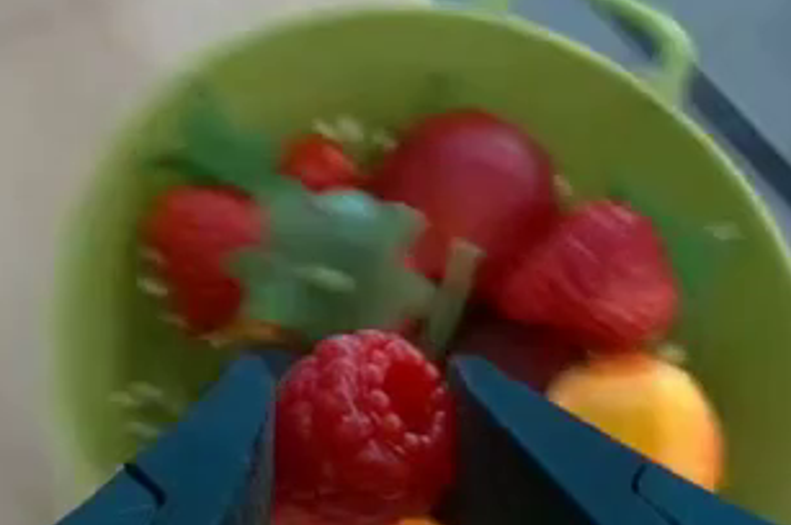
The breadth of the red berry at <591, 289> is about 3cm.
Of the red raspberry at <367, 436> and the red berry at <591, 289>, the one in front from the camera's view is the red raspberry.
